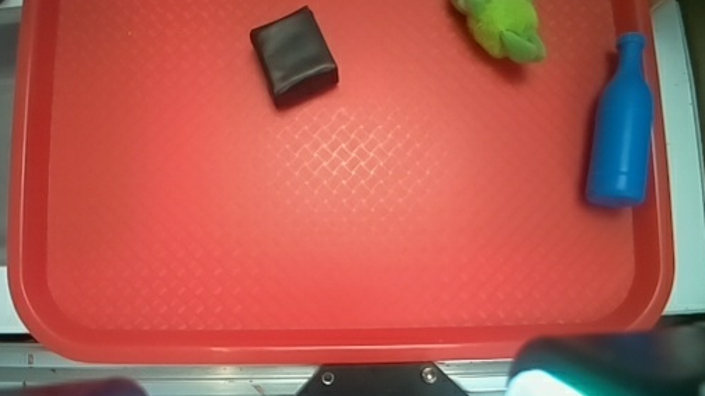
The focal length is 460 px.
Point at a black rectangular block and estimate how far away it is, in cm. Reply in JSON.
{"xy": [292, 55], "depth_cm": 29.9}
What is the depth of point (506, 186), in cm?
31.6
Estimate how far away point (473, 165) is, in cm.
31.7
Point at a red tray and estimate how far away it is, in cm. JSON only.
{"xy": [338, 336], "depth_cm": 29.9}
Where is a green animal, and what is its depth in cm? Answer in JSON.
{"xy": [497, 9], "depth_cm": 29.3}
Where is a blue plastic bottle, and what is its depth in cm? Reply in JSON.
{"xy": [619, 127], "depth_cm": 29.4}
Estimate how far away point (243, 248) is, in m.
0.310
